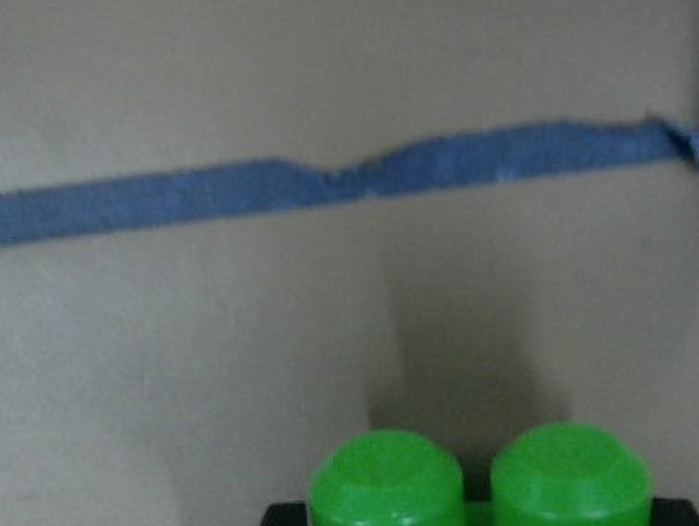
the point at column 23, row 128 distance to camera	16 centimeters
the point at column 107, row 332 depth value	17 centimeters
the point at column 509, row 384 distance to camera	16 centimeters
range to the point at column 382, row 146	15 centimeters
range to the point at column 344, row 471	13 centimeters
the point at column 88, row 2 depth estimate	15 centimeters
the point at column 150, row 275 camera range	16 centimeters
